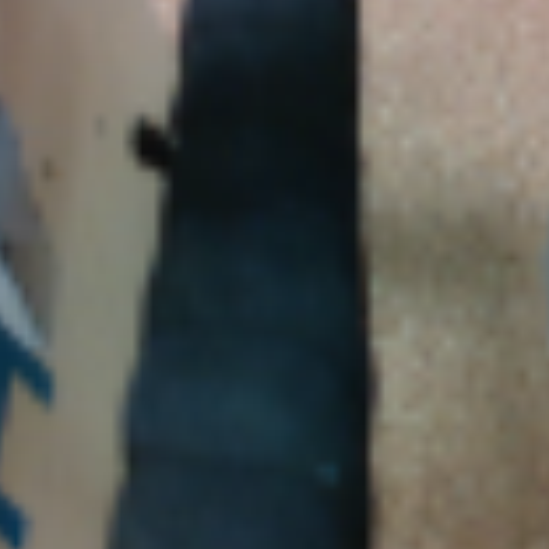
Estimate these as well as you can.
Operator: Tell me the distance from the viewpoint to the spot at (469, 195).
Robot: 13.2 inches, roughly.
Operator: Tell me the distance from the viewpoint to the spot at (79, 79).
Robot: 9.9 inches, roughly.
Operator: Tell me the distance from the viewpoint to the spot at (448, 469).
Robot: 11.1 inches, roughly.
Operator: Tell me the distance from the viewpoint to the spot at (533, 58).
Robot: 14.3 inches, roughly.
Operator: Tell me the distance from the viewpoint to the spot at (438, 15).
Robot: 14.9 inches, roughly.
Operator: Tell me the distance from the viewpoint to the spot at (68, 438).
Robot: 8.6 inches, roughly.
